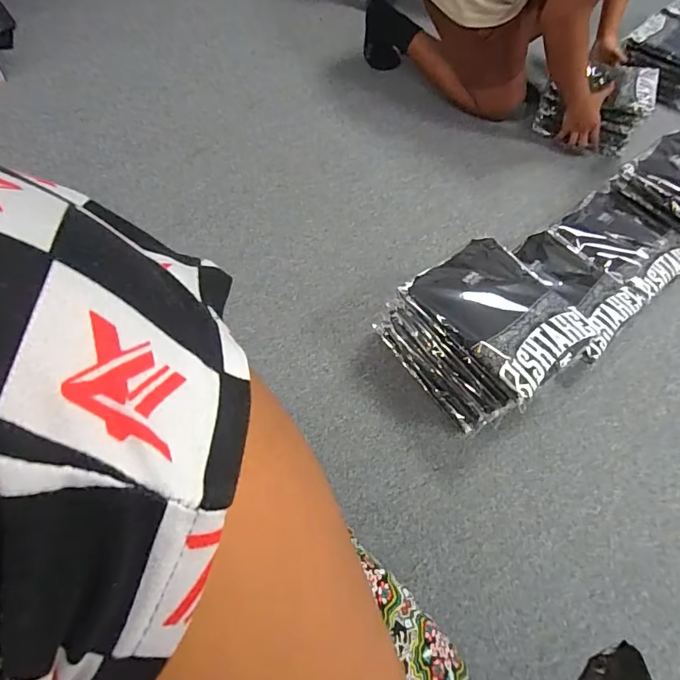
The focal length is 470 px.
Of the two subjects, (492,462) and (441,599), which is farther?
(492,462)

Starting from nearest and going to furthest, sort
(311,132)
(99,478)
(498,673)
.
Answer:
(99,478) → (498,673) → (311,132)

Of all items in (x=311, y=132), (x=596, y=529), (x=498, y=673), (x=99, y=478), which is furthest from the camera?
(x=311, y=132)

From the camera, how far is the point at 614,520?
850 millimetres

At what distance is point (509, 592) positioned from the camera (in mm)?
782

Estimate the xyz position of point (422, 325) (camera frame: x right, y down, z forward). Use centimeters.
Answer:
(15.0, -2.7, 84.8)

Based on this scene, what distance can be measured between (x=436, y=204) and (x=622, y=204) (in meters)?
0.442

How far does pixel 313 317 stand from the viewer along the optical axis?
1016mm

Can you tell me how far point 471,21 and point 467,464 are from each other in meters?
0.999

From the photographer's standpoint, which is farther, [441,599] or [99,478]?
[441,599]

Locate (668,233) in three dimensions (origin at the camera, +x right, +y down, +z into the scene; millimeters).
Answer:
(772, -250, 1097)

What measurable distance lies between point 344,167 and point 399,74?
43.5 cm

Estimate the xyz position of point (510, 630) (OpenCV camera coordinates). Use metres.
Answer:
(0.275, 0.469, 0.755)

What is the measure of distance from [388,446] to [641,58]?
1.422m

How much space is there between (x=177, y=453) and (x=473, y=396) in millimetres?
774

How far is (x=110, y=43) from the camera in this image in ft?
4.454

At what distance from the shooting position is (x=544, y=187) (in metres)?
1.237

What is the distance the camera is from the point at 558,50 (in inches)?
44.72

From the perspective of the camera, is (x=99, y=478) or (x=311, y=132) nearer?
(x=99, y=478)

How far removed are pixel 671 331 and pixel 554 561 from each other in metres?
0.610

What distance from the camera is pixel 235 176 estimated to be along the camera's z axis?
1202mm

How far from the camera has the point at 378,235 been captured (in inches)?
44.89

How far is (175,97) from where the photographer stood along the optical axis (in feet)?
4.318
